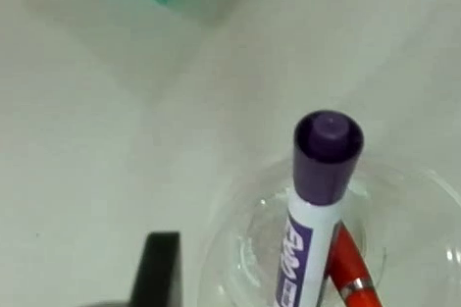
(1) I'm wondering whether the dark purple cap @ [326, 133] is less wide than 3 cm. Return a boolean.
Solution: True
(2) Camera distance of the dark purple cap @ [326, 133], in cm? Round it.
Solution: Roughly 19 cm.
